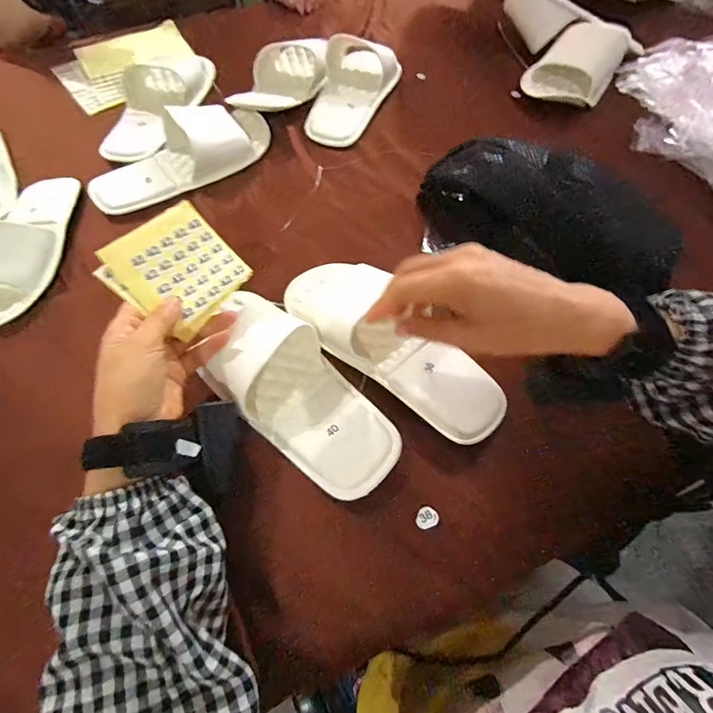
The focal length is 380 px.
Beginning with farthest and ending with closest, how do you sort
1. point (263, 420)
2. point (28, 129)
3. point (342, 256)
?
point (28, 129) → point (342, 256) → point (263, 420)

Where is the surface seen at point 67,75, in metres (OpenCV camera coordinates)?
(-0.459, -0.445, 0.597)

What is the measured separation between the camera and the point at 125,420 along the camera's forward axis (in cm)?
24.6

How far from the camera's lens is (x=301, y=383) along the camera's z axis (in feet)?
1.141

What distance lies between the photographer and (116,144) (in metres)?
0.504

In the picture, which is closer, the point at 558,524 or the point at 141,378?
the point at 141,378

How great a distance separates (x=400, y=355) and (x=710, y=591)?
1.101 ft

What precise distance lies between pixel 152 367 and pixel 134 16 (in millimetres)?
844

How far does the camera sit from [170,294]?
316 mm

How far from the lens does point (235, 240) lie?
0.436 m

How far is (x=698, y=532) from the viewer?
33.5 centimetres

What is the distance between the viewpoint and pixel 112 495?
0.234 meters

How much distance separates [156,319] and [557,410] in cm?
40.6

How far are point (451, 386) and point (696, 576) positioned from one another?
27.5cm

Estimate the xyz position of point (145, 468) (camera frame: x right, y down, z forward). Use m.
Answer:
(-0.140, 0.074, 0.250)

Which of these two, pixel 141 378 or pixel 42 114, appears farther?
pixel 42 114

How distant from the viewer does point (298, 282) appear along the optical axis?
0.403m

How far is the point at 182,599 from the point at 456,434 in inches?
8.89

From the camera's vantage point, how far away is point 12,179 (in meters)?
0.485

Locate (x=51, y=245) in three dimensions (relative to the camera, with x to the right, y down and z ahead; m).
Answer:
(-0.337, -0.122, 0.416)

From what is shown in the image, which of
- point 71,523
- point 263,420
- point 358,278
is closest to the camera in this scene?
point 71,523

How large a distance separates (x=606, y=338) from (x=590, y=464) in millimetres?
233

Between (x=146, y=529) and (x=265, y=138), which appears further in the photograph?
(x=265, y=138)
